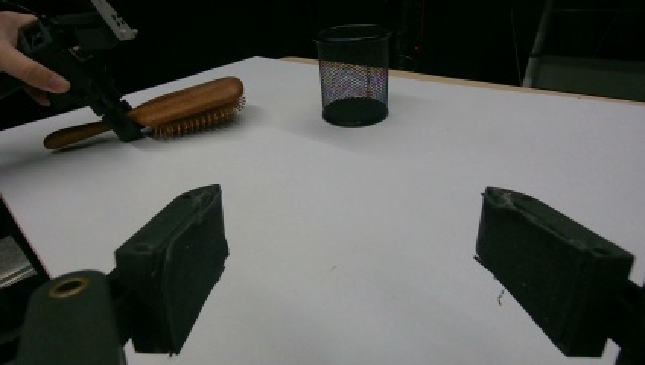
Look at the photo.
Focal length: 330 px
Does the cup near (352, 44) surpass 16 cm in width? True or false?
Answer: False.
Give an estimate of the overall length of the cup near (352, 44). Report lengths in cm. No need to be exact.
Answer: Approx. 12 cm.
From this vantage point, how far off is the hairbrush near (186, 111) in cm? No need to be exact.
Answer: Approx. 38 cm.
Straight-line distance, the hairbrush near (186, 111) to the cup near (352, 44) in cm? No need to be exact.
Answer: Approx. 20 cm.
